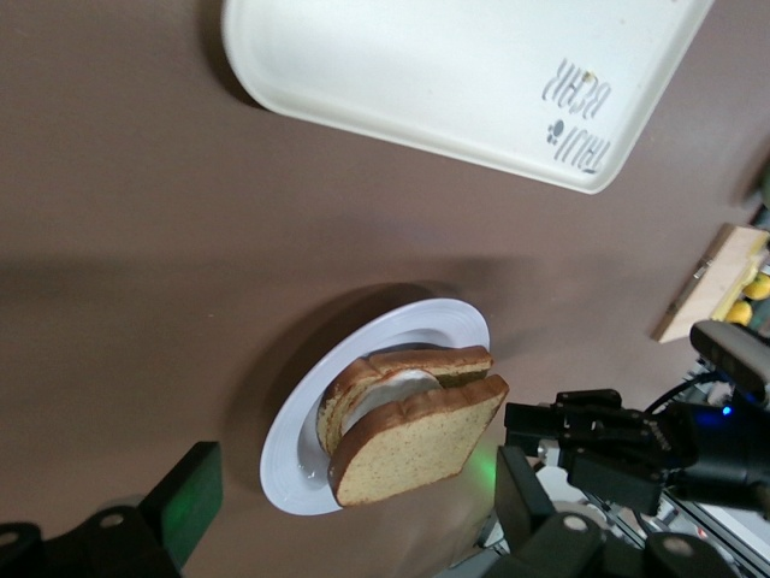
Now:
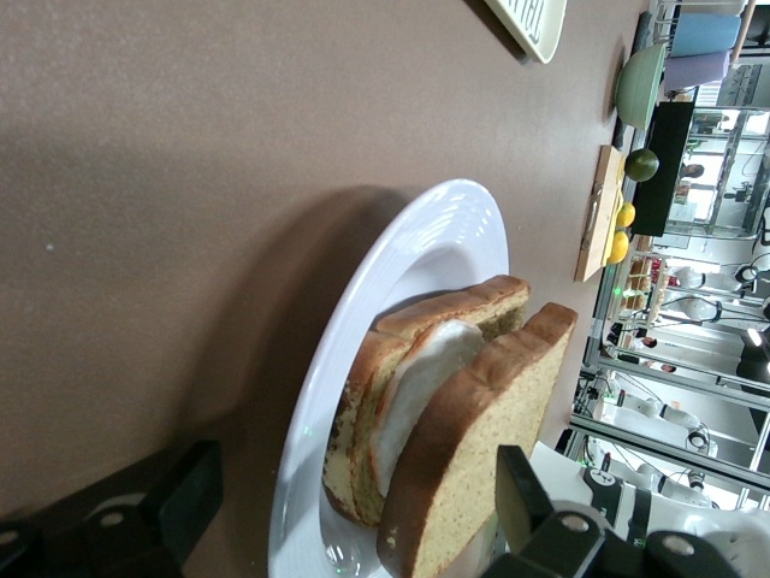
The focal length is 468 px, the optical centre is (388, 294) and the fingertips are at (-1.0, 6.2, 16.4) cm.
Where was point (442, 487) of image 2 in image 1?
[358, 456]
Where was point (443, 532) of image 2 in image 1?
[362, 481]
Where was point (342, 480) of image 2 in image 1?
[322, 432]
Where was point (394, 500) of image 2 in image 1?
[336, 453]
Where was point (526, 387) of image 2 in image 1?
[438, 423]
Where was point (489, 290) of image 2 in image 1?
[457, 356]
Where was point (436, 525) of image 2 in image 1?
[355, 475]
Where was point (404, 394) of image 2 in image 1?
[368, 401]
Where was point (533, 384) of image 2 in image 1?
[448, 423]
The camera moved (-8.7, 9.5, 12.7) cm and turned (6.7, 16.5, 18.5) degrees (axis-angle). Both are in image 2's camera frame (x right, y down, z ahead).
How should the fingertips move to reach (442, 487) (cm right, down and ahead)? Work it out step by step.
Match in image 1: (358, 456)
Lens distortion: small
Corrected for the turn = (358, 456) rotated by (-6.7, -16.5, -18.5) degrees = (283, 553)
Disparity in x = 283 - 442 = -159 px
Pixels from centre = 283 - 388 = -105 px
Depth = (focal length × move right - pixels from centre × move ahead) / disparity = (468 × (-8.7) - (-105) × 12.7) / (-159) = (-4071.6 - (-1333.5)) / (-159) = -2738.1 / (-159) = 17.2 cm
Right of the camera = (x - centre x) × depth / focal length = (442 - 388) × 17.2 / 468 = 2.0 cm
Down from the camera = (y - centre y) × depth / focal length = (487 - 294) × 17.2 / 468 = 7.1 cm
Offset = (right, down, depth) - fingertips = (2.0, 7.1, 17.2) - (-1.0, 6.2, 16.4) = (3.0, 0.9, 0.8) cm
Would the fingertips close on that exact spot? maybe
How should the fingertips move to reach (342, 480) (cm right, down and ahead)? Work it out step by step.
Match in image 1: (322, 432)
Lens distortion: small
Corrected for the turn = (322, 432) rotated by (-6.7, -16.5, -18.5) degrees = (235, 545)
Disparity in x = 235 - 342 = -107 px
Pixels from centre = 235 - 388 = -153 px
Depth = (focal length × move right - pixels from centre × move ahead) / disparity = (468 × (-8.7) - (-153) × 12.7) / (-107) = (-4071.6 - (-1943.1)) / (-107) = -2128.5 / (-107) = 19.9 cm
Right of the camera = (x - centre x) × depth / focal length = (342 - 388) × 19.9 / 468 = -2.0 cm
Down from the camera = (y - centre y) × depth / focal length = (480 - 294) × 19.9 / 468 = 7.9 cm
Offset = (right, down, depth) - fingertips = (-2.0, 7.9, 19.9) - (-1.0, 6.2, 16.4) = (-1.0, 1.7, 3.5) cm
Would the fingertips close on that exact spot? no
